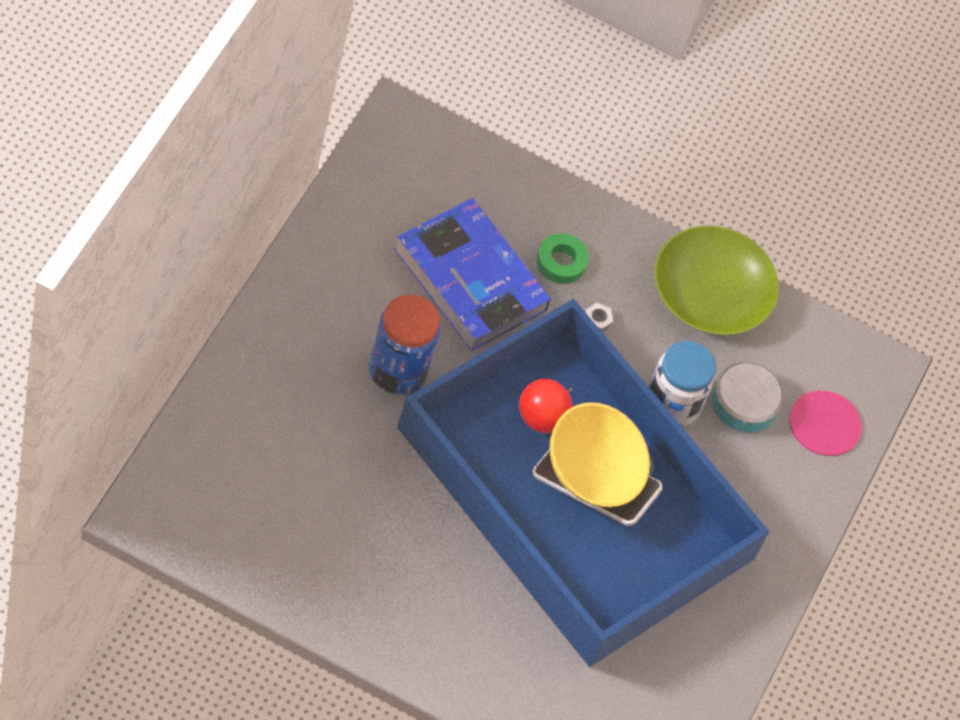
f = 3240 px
Checking: how far is the bowl at (716, 280) from my camera right now? I need it in m. Number only.
4.10
Depth estimate for the coaster at (825, 423), please. I need it in m. Number only.
4.02
Could you estimate how far the surface at (514, 300) is from the camera? I need it in m. Number only.
4.01
How far does the bowl at (716, 280) sit from the jar at (684, 380)? I need it in m. Number only.
0.24
What is the distance between the camera and the jar at (684, 380)? I need it in m. Number only.
3.91
